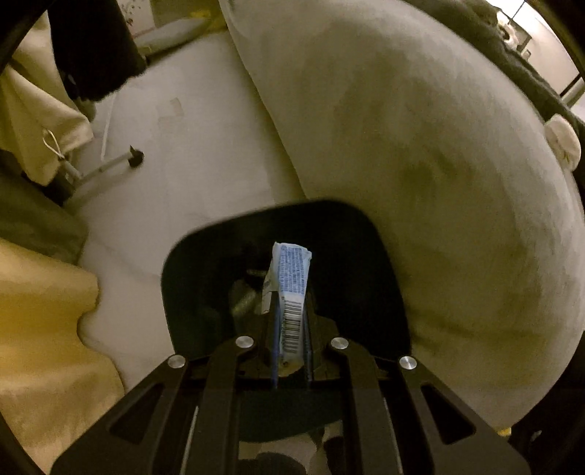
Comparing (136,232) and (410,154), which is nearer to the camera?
(410,154)

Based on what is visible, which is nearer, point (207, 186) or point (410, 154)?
point (410, 154)

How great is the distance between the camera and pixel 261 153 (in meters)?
0.541

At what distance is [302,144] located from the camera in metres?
0.363

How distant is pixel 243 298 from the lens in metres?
0.420

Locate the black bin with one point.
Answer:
[205, 270]

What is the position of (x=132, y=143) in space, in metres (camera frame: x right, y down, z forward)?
(-0.483, -0.300, 0.510)

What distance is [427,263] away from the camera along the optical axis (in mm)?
179

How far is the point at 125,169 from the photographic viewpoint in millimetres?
487

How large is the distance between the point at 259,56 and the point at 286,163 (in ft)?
0.996

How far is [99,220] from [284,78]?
0.570m

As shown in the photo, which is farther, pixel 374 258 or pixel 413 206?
pixel 374 258

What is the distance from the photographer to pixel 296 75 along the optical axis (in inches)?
11.79

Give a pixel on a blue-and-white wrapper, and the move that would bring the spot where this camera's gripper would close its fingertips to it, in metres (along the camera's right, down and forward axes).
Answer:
[291, 278], offset (0.000, -0.016, -0.014)

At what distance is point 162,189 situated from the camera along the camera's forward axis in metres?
0.486

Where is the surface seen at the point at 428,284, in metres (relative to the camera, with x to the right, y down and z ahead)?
(0.129, 0.040, 0.180)

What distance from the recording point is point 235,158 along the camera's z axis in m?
0.530

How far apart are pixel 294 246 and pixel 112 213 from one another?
1.885 feet

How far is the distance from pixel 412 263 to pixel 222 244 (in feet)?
0.611
